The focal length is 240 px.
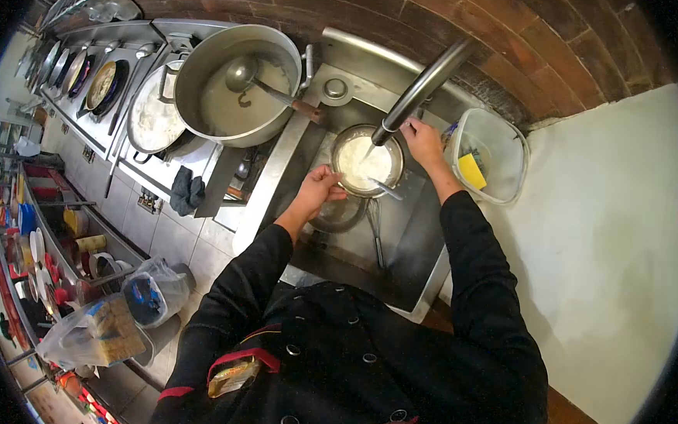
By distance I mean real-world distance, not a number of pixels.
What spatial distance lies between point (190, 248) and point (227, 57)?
1.329 metres

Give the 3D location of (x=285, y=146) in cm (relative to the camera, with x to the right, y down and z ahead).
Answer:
(-14.7, -17.8, 62.3)

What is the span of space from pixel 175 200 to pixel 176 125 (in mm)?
253

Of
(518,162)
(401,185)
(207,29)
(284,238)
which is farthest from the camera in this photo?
(401,185)

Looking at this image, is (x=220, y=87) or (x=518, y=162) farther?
(x=220, y=87)

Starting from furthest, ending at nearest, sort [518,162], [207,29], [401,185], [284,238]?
[401,185]
[207,29]
[518,162]
[284,238]

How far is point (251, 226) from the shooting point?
0.625 metres

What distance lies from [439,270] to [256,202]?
22.35 inches

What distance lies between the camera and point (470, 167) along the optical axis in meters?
0.585

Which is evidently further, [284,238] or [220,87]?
[220,87]

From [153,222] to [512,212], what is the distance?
204.4cm

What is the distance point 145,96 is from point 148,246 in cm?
128.3

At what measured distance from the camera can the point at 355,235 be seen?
1012 mm

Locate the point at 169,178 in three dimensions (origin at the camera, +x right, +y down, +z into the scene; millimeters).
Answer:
(-612, -119, 698)

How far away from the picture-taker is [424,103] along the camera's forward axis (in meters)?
0.561

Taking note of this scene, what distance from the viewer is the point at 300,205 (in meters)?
0.478

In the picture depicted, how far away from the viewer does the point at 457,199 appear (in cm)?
41.8

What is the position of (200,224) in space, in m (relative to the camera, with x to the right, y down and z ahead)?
(-0.967, 0.087, 1.466)

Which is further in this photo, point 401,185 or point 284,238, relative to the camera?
point 401,185

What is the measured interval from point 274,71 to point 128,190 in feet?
5.375

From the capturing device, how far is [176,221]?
142.0cm

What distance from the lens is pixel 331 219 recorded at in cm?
98.2

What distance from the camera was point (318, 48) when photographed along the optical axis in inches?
23.47
